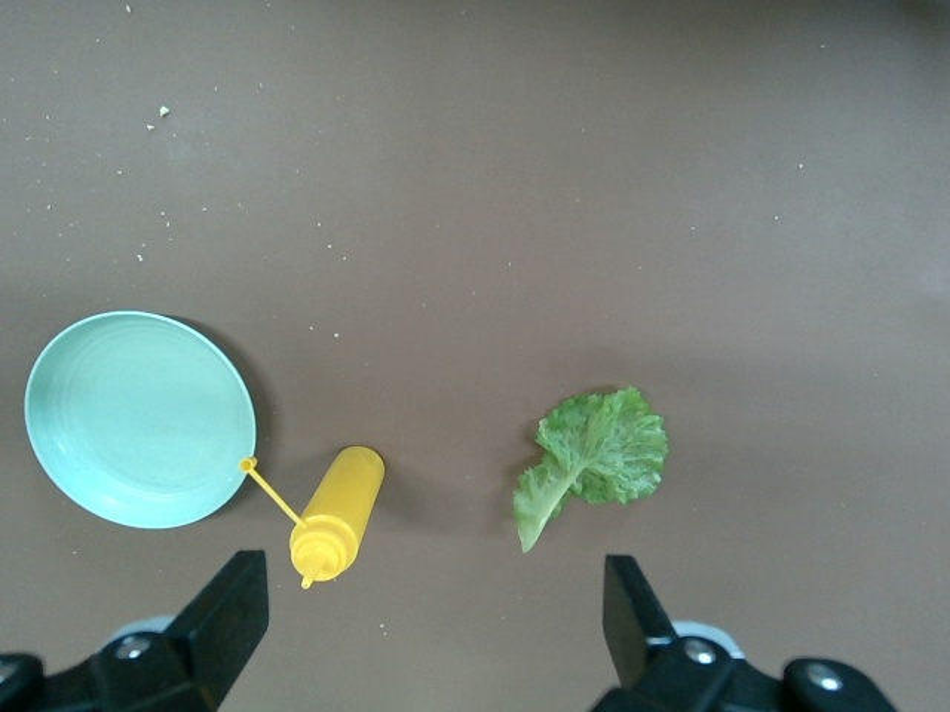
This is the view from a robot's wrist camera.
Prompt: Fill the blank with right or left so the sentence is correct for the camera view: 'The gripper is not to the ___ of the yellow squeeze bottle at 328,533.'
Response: Left

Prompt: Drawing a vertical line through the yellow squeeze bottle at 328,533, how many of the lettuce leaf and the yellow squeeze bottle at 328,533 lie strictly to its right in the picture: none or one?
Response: One

